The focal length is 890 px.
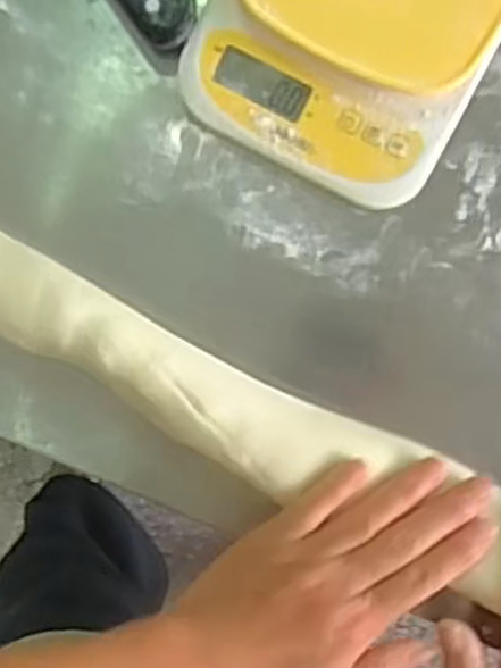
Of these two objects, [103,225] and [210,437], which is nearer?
[210,437]

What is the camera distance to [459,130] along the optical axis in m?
0.498

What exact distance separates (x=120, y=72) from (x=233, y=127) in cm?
7.0

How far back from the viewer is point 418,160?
0.485m

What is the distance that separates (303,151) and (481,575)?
247 millimetres

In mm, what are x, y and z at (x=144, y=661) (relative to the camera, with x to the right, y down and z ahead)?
(-50, 157, 414)

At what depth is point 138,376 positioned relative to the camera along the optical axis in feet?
1.503

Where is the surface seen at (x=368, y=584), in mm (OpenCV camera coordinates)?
(61, 129, 447)

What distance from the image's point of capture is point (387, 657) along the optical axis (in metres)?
0.454

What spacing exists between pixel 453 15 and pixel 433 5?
0.038 ft

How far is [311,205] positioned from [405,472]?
0.157m

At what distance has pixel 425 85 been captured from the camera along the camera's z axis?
47.0cm

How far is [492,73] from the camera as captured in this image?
49.6 centimetres

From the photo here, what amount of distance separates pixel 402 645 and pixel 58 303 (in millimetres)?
253

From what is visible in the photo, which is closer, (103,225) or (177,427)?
(177,427)

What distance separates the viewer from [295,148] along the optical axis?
49.3cm

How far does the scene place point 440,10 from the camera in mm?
466

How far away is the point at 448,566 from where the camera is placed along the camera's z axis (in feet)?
1.464

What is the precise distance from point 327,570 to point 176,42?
29.4cm

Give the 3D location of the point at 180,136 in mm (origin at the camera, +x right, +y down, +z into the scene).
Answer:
(-39, -109, 510)
